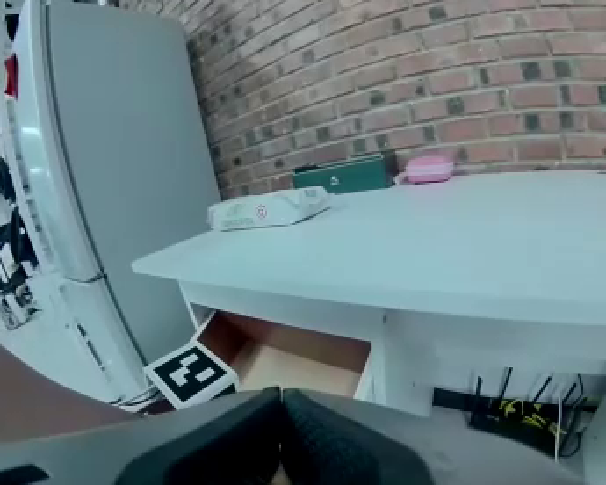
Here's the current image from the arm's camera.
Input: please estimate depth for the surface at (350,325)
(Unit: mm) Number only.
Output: 244
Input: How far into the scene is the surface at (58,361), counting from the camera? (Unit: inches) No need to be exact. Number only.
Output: 61
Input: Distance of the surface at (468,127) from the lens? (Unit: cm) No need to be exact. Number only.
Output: 60
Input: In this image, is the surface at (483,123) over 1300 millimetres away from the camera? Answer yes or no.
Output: no
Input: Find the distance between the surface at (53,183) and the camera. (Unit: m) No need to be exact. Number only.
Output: 0.51
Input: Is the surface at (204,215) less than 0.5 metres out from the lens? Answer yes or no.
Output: no
